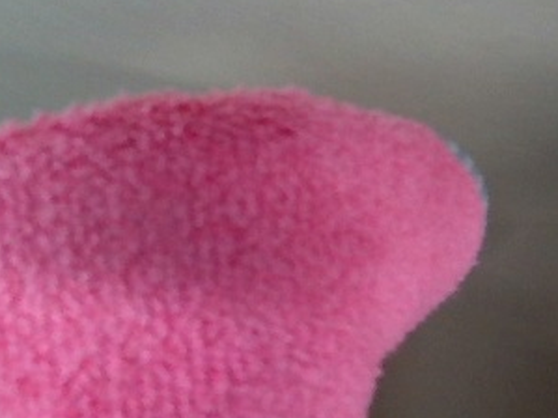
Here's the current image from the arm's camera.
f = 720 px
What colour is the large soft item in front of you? The soft item is pink.
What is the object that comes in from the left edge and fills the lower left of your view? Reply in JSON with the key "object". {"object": "fuzzy cloth-like item"}
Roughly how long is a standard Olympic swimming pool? An Olympic swimming pool is 50 metres long.
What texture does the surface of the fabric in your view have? Fuzzy, like terry cloth
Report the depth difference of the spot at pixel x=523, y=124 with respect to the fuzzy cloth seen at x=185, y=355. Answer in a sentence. The spot at pixel x=523, y=124 sits deeper in the scene than the fuzzy cloth seen at x=185, y=355, by 80 millimeters.
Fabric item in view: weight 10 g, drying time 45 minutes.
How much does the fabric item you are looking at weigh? The fabric item weighs 10 g.
